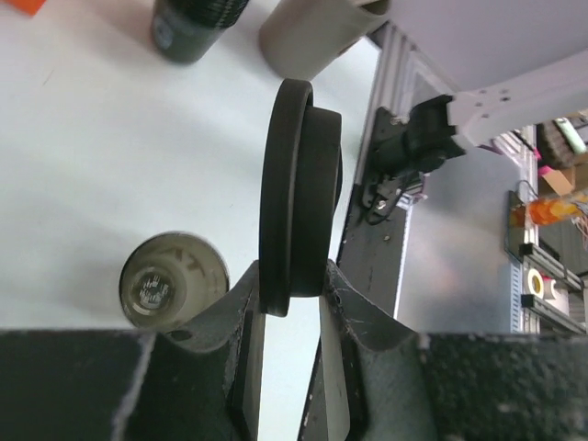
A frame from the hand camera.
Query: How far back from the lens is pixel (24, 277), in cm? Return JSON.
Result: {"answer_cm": 30.8}
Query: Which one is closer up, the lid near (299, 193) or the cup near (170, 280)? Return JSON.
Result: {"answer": "lid"}
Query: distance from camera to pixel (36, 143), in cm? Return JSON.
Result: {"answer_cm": 33.3}
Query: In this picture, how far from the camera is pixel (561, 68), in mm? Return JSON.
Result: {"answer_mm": 393}
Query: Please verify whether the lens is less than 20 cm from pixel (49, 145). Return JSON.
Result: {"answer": false}
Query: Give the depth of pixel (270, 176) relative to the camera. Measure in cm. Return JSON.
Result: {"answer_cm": 10.5}
